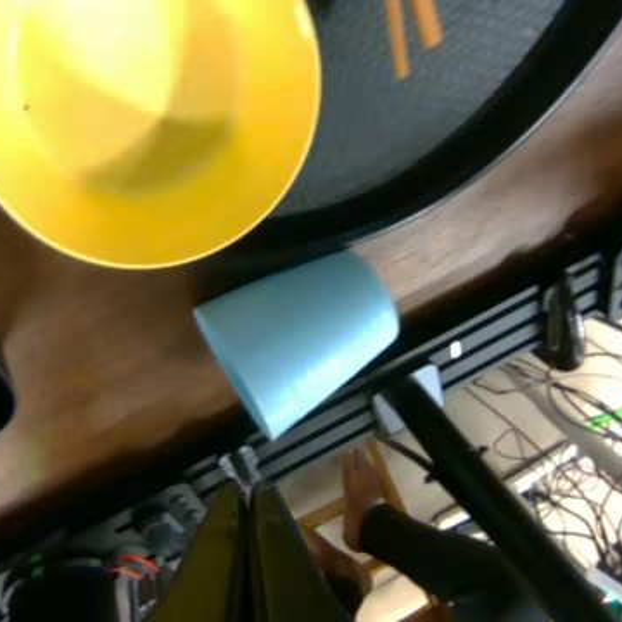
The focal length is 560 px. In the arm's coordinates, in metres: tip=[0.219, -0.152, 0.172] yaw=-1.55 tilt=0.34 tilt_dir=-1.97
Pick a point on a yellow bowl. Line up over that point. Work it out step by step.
Yellow bowl: pixel (135, 102)
Going straight down, the gripper lands at: (122, 167)
Error right in the image ≈ 0.009 m
Error up in the image ≈ 0.026 m
Image right, in the arm's axes = (cos(yaw), sin(yaw)) = (cos(-1.55), sin(-1.55)) = (0.021, -1.000)
Image up, in the arm's axes = (-sin(yaw), cos(yaw)) = (1.000, 0.021)
Move = error right * image right + error up * image up = 0.009 * (0.021, -1.000) + 0.026 * (1.000, 0.021) = (0.026, -0.008) m
Goal = tip + move = (0.219, -0.152) + (0.026, -0.008) = (0.245, -0.160) m
Length of the move = sqrt(0.026^2 + (-0.008)^2) = 0.027 m
Lined up to begin with (within 0.02 m)? 0.027 >= 0.02, so no
